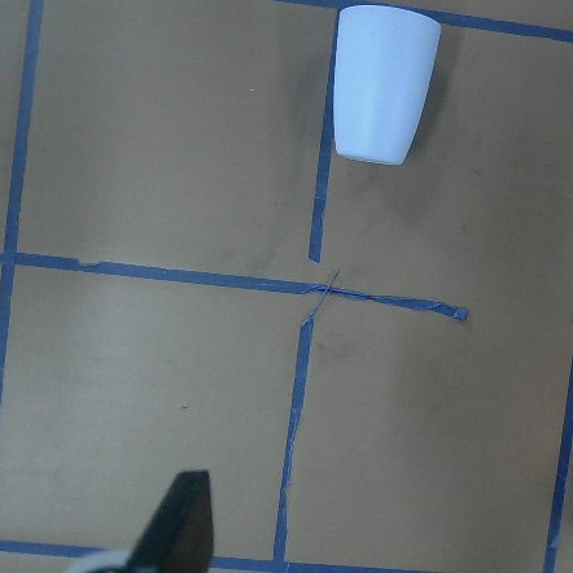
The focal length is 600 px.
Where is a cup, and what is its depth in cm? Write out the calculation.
Location: (388, 44)
Edge pixels: (367, 159), (392, 7)
Size in the image = √((392 − 367)² + (159 − 7)²) = 154 px
Physical size ≈ 10.8 cm
Depth = focal length × physical size / size in the image = 600 × 10.8 / 154 = 42.1 cm
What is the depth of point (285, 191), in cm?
50.4
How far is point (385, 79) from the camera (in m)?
0.437
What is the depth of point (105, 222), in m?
0.492
